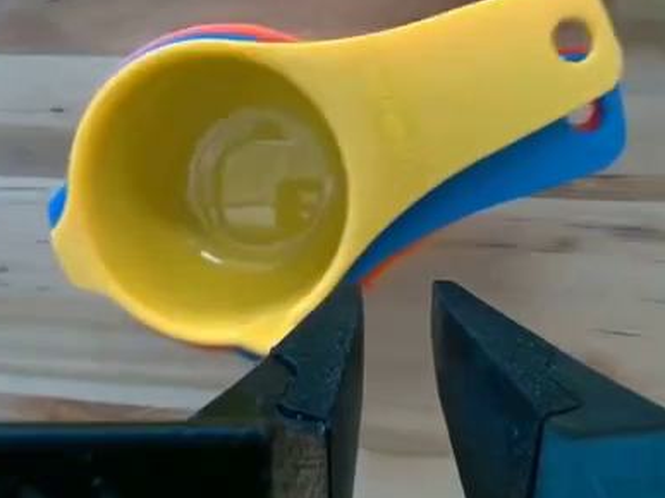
Input: The gripper must shift which way to line up with the yellow cup, left or right?
Output: Left.
Input: How far forward until the jaws are level with the yellow cup?
Output: 4.4 centimetres.
